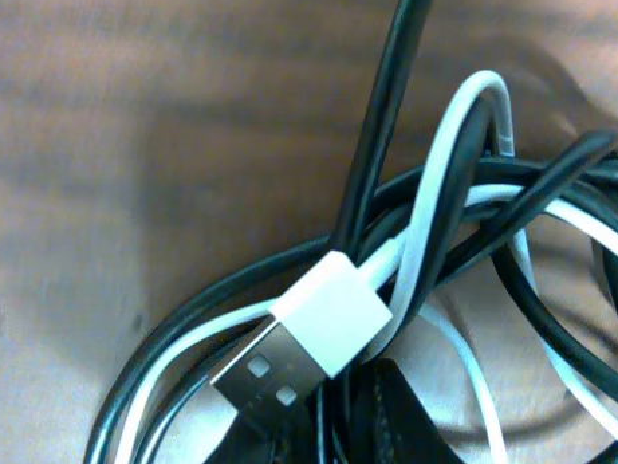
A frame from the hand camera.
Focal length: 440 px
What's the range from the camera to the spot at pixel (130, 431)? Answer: Looks like 9.8 centimetres.
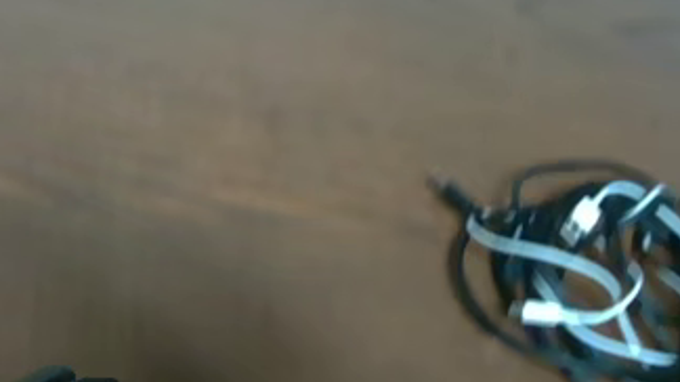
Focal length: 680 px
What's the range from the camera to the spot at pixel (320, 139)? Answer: Looks like 38.2 centimetres.
